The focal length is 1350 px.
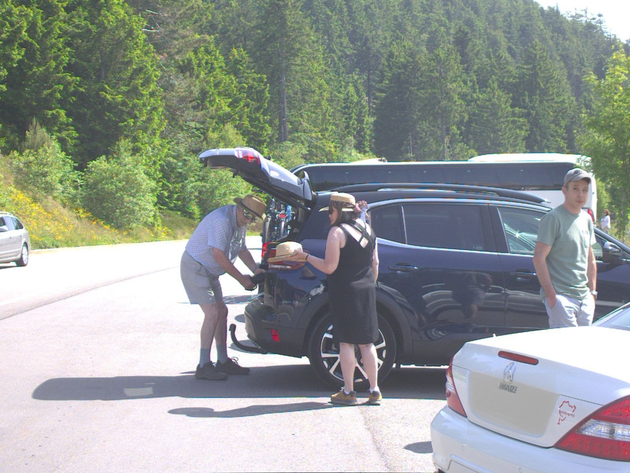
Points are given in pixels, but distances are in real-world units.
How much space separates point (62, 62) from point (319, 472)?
7116 cm

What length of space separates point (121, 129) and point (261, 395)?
70.3 m

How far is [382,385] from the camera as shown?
1012 cm

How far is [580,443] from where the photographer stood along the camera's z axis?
4.93 m

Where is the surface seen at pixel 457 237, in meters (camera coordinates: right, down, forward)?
(1.26, 0.01, 11.92)

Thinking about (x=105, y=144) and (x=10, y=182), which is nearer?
(x=10, y=182)

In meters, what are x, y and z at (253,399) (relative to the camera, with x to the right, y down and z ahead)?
(-0.48, 1.26, 10.48)

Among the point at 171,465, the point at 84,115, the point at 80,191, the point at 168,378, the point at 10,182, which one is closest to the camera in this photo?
the point at 171,465

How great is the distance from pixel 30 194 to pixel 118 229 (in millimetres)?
7405

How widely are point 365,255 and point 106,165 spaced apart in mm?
64900

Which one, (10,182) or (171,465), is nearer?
(171,465)

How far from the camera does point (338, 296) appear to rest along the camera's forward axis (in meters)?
9.97

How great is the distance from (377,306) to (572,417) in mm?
5052

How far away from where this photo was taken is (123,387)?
11057 millimetres

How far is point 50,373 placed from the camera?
11931mm

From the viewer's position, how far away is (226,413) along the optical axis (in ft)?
32.2

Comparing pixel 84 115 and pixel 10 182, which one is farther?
pixel 84 115

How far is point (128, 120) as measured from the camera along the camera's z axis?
79.4m

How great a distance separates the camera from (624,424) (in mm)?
4832

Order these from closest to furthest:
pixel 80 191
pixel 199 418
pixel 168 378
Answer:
1. pixel 199 418
2. pixel 168 378
3. pixel 80 191

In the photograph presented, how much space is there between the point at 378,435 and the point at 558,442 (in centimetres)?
398

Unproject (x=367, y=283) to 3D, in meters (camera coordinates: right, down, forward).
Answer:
(0.38, 0.34, 9.96)

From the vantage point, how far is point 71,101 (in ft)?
258
